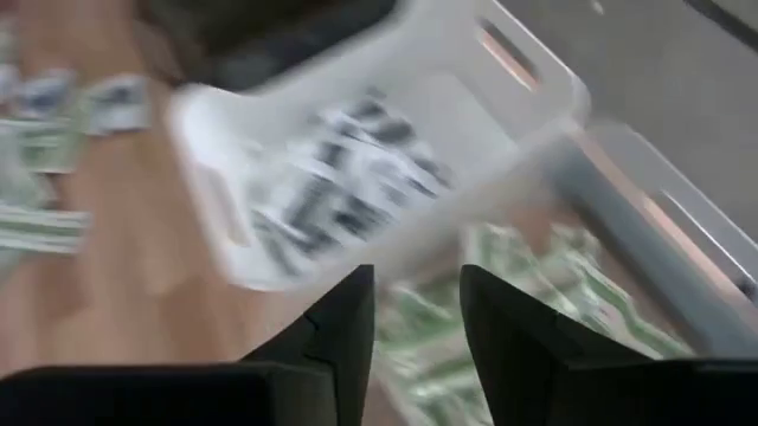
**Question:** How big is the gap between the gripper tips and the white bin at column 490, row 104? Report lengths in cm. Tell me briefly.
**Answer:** 19.7 cm from the fingertips.

